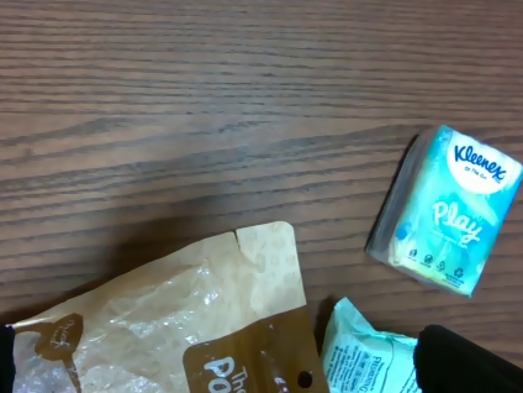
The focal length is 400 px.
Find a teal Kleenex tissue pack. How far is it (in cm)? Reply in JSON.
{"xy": [447, 211], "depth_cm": 19.5}
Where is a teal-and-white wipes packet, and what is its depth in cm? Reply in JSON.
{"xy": [364, 372], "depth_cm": 19.2}
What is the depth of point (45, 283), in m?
0.209
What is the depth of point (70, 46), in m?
0.210
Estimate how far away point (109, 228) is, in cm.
21.1
